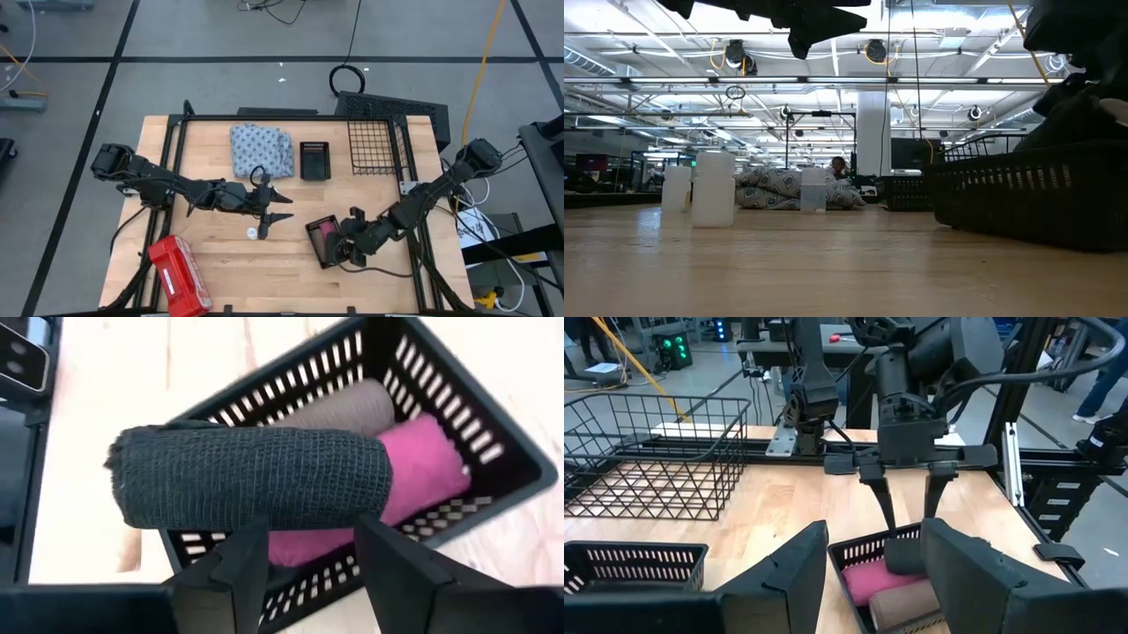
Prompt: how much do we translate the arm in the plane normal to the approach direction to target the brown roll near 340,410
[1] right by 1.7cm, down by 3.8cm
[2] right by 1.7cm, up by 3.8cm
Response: 2

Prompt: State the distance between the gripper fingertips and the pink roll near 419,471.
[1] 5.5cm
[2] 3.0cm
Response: 1

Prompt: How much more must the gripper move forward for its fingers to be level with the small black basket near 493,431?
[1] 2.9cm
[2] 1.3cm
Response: 2

